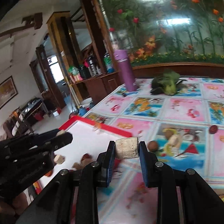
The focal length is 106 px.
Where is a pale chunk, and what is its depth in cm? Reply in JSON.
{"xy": [127, 149], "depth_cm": 11.3}
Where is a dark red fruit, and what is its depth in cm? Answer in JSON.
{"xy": [213, 129], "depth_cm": 18.5}
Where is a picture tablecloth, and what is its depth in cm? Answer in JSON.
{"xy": [185, 107], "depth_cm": 30.9}
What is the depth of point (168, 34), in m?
0.893
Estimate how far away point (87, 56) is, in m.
1.742
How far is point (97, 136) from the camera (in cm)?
29.5
